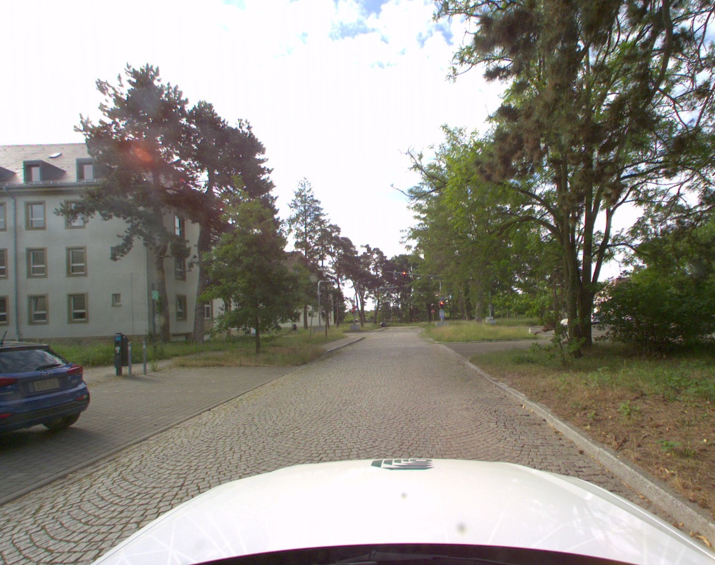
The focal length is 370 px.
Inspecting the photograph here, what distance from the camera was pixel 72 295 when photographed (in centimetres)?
3000

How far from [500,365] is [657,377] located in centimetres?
423

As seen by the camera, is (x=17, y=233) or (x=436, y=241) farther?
(x=17, y=233)

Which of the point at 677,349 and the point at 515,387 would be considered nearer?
the point at 515,387

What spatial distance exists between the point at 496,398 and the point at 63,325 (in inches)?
1321

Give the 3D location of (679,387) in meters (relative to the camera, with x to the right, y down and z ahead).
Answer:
(4.95, 1.58, 5.08)

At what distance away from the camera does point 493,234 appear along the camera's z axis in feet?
46.1

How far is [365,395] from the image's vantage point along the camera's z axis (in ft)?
24.8

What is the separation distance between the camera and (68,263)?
3034 cm

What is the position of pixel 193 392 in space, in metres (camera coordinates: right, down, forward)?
(-4.01, 2.72, 9.50)

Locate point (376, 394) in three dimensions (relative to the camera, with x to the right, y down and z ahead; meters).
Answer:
(0.42, 2.32, 7.57)

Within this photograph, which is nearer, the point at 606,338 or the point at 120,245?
the point at 606,338

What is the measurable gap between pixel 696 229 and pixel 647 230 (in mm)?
2852

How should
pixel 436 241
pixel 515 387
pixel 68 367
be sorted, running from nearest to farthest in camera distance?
pixel 68 367, pixel 515 387, pixel 436 241

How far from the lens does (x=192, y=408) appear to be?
25.3 feet

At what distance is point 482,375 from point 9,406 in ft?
29.6

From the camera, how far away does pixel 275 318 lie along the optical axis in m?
16.6

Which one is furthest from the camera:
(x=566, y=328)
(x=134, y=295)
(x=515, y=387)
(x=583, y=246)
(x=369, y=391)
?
(x=134, y=295)

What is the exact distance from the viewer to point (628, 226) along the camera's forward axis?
12.0 meters

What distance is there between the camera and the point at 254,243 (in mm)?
17556

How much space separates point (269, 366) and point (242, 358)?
4.14ft

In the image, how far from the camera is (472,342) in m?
22.9

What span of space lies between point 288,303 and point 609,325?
13.9 metres
